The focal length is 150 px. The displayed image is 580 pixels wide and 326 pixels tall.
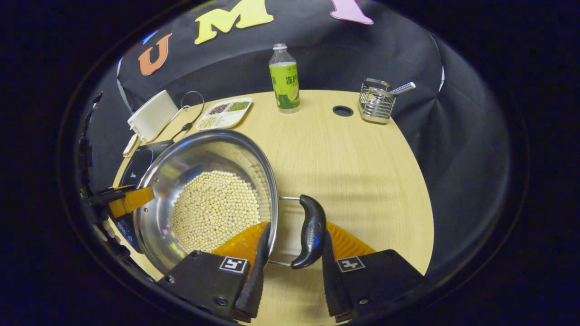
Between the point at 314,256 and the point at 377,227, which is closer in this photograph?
the point at 314,256

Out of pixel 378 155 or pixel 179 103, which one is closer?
pixel 378 155

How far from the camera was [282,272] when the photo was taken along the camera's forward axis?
14.5 cm

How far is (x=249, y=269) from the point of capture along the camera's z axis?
0.206 ft

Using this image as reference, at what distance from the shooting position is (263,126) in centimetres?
33.4

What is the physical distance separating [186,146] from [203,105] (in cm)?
35.9

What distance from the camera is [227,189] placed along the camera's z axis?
214 mm

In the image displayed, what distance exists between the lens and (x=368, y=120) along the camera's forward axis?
1.037ft

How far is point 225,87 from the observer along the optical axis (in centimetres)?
51.2

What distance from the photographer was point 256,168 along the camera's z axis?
0.18 meters

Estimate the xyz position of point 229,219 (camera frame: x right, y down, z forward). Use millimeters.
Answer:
(-90, 87, 185)

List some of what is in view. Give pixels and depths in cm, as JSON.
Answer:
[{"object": "pot", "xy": [204, 154], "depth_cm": 22.1}]

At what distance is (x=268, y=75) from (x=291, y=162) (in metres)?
0.48

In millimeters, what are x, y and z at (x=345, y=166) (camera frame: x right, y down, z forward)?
(95, -1, 241)

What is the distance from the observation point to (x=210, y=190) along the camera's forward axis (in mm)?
216

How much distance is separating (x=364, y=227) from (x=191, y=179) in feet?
1.02

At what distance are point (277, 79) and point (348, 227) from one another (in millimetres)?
352

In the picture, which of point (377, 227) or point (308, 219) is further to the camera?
point (377, 227)
